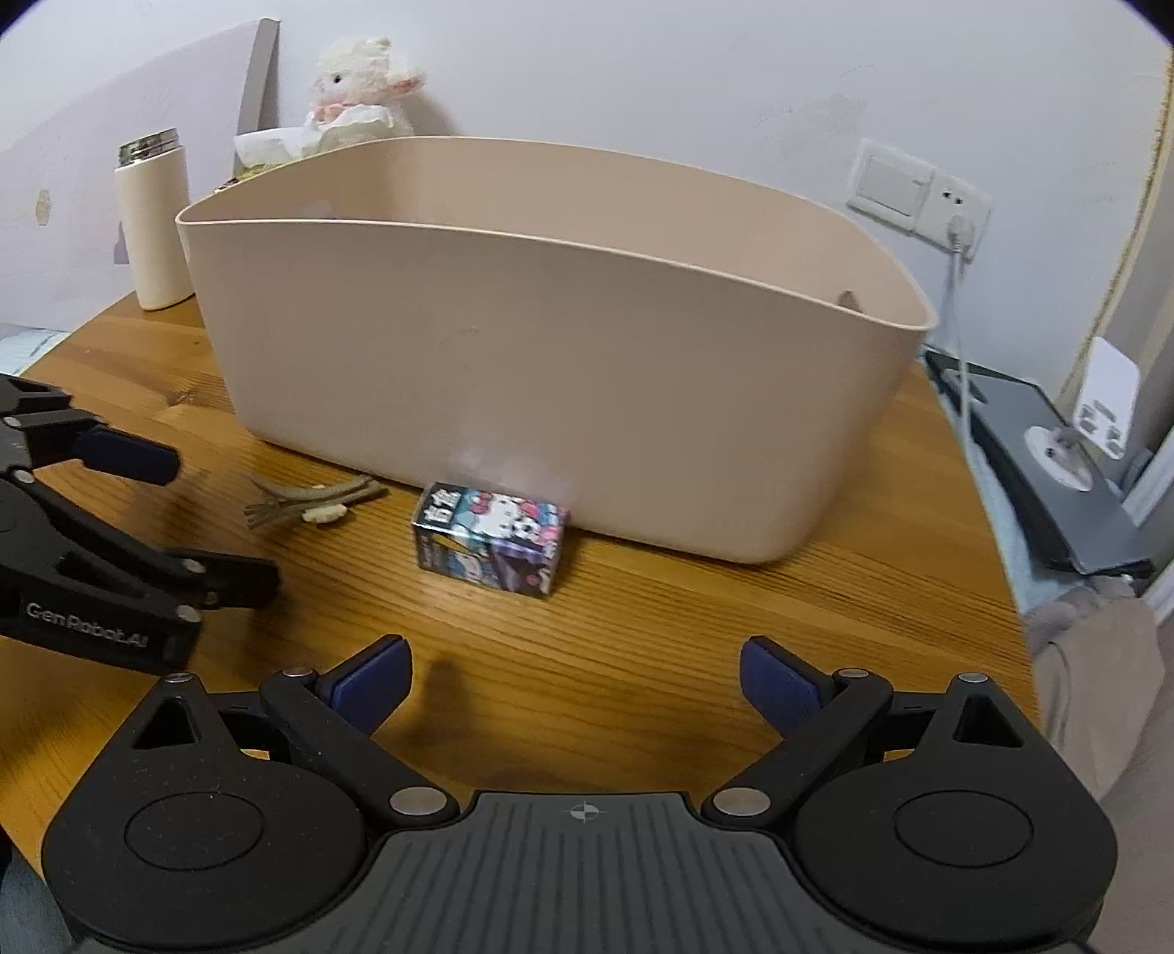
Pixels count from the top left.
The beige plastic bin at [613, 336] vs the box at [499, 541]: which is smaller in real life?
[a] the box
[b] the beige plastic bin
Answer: a
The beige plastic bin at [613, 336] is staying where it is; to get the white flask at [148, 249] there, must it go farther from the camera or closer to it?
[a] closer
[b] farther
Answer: a
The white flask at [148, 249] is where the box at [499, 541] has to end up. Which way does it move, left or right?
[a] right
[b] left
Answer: b
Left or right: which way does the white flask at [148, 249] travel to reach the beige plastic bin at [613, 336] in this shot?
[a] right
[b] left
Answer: a
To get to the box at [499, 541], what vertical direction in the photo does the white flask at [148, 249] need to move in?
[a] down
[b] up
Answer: a
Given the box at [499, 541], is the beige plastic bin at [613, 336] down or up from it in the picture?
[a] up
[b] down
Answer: a
